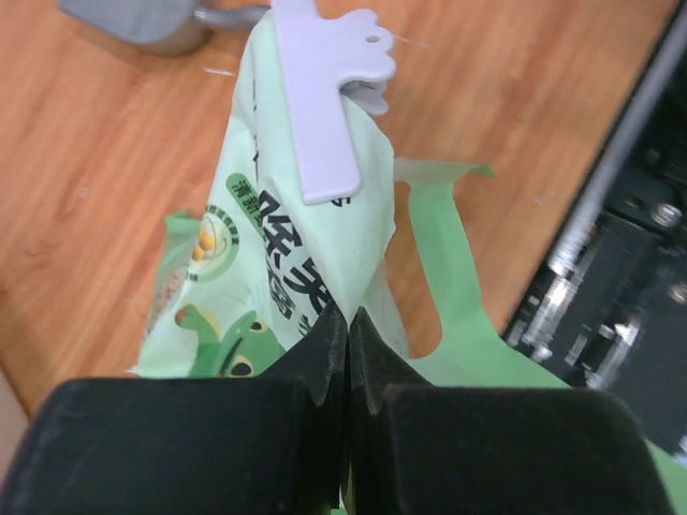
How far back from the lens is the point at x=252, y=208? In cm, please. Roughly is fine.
Approximately 20 cm.
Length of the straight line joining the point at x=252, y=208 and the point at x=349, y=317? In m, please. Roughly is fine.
Approximately 0.10 m.
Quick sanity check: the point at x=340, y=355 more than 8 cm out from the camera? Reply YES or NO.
YES.
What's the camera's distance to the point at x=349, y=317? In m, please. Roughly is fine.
Approximately 0.12 m.
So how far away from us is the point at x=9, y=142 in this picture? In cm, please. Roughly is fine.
Approximately 38 cm.
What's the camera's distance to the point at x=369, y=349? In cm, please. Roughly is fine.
Approximately 10 cm.
